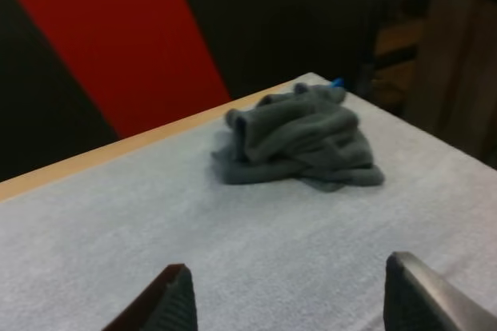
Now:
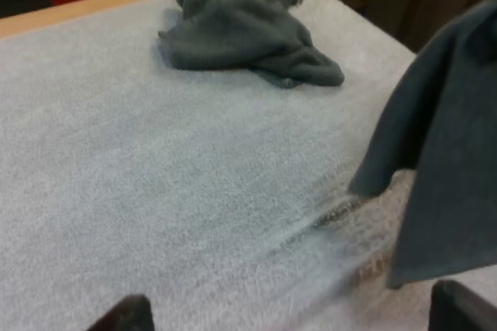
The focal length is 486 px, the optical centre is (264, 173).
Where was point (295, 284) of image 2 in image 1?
out of view
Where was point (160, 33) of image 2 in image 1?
[212, 153]
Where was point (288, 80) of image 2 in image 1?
[331, 184]
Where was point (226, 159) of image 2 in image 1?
[277, 266]
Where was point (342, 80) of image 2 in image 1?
[383, 179]
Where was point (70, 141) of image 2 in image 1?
[136, 261]
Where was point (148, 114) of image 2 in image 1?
[204, 229]
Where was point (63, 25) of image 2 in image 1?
[128, 156]
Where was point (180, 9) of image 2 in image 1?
[229, 131]
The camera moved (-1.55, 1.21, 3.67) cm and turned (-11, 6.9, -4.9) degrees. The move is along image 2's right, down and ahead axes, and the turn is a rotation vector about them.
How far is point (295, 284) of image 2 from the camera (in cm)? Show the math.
Same point in image 1: out of view, so can't triangulate
Depth by eye ≈ 44.6 cm
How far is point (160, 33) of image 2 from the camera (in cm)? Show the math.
Same point in image 1: (212, 153)
Lens distortion: small
Corrected for the turn = (212, 153) rotated by (11, -6.9, 4.9) degrees = (155, 49)
Shift in y = 49 - 33 = 16 px
Pixels from centre = 49 - 173 = -124 px
Depth = (focal length × move down - pixels from centre × move ahead) / shift = (486 × 1.21 - (-124) × 3.67) / 16 = (588.06 - (-455.08)) / 16 = 1043.14 / 16 = 65.2 cm
